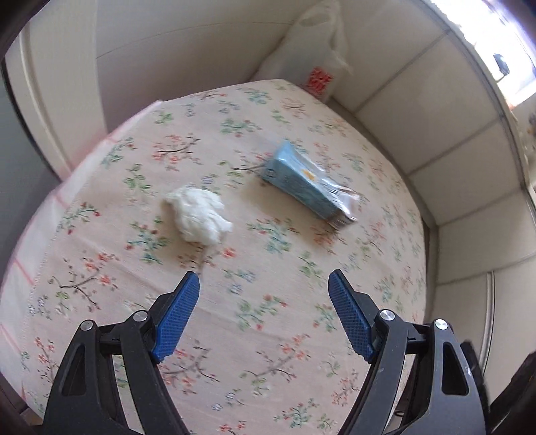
Of the two, the blue carton and the crumpled white tissue, the one nearest the camera is the crumpled white tissue.
Measured across, the crumpled white tissue comes to 4.5 cm.
The distance of the crumpled white tissue @ (201, 214) from the floral tablecloth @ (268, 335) is about 12.7 cm.
